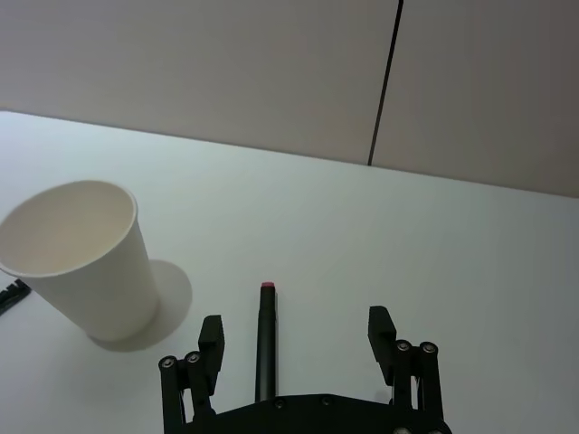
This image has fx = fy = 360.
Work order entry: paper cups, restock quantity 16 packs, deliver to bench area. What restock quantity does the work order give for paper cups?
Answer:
The work order gives a restock quantity of 16 packs.
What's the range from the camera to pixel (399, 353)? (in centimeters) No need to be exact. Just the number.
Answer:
15
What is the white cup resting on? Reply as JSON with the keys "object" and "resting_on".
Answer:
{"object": "white cup", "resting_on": "white tabletop"}
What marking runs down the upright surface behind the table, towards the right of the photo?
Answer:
A thin dark line runs down it at a slight slant.
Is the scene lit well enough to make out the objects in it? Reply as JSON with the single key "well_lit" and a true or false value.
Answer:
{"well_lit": true}
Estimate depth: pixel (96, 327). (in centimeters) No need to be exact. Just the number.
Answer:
28
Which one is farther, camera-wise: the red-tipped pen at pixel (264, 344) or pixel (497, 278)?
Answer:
pixel (497, 278)
